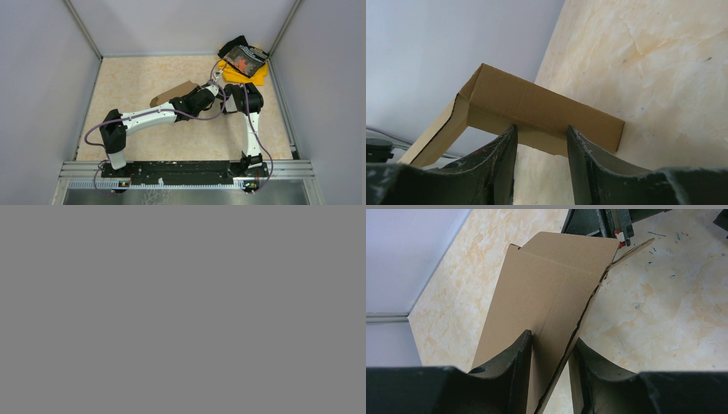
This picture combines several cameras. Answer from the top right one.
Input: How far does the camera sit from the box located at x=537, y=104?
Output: Roughly 14.5 cm from the viewpoint.
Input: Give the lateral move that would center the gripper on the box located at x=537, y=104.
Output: 0.4 cm to the left, approximately.
